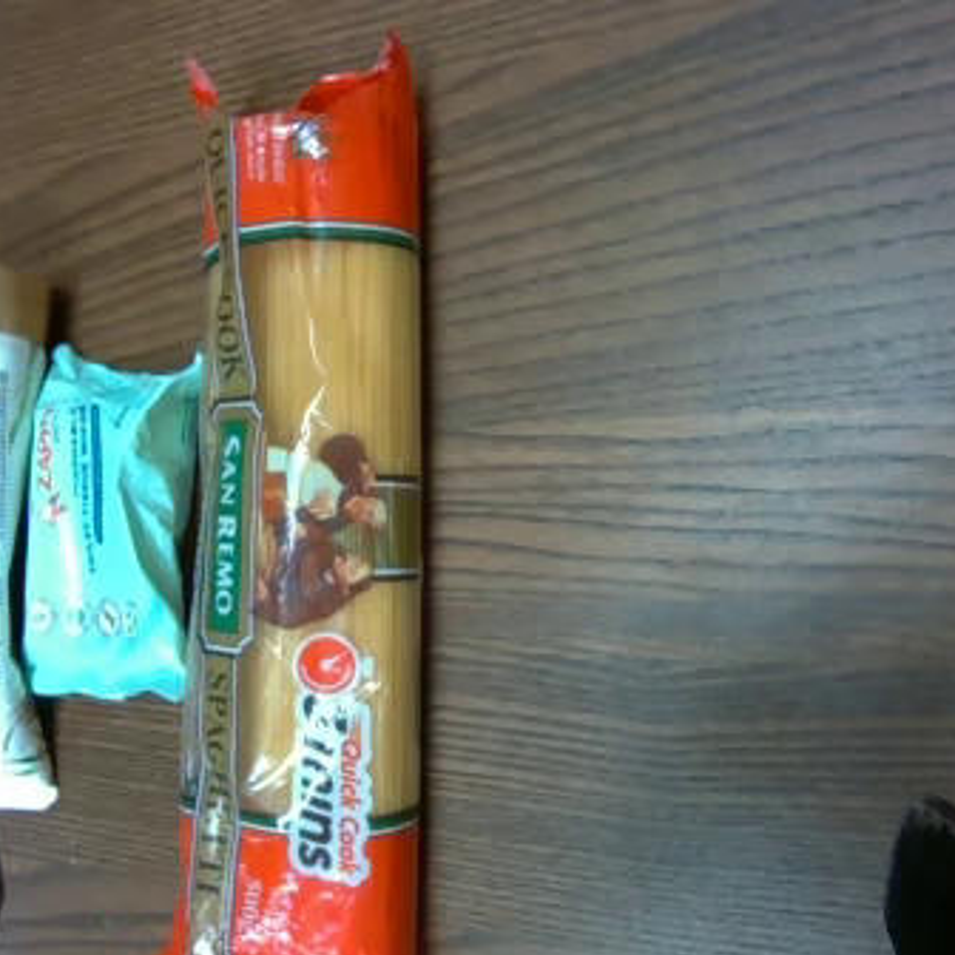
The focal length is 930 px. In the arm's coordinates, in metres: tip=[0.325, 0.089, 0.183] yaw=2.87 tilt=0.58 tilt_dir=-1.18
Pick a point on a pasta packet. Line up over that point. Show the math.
Pasta packet: pixel (305, 666)
Spot straight below the gripper: (684, 639)
Error right in the picture ≈ -0.107 m
Error up in the picture ≈ -0.010 m
Picture right, in the arm's axes = (cos(yaw), sin(yaw)) = (cos(2.87), sin(2.87)) = (-0.963, 0.268)
Picture up, in the arm's axes = (-sin(yaw), cos(yaw)) = (-0.268, -0.963)
Move = error right × picture right + error up × picture up = -0.107 × (-0.963, 0.268) + (-0.010) × (-0.268, -0.963) = (0.106, -0.019) m
New position = tip + move = (0.325, 0.089) + (0.106, -0.019) = (0.431, 0.070) m
Distance to move = √(0.106² + (-0.019)²) = 0.108 m
Lined up already (within 0.02 m)? 0.108 ≥ 0.02, so no
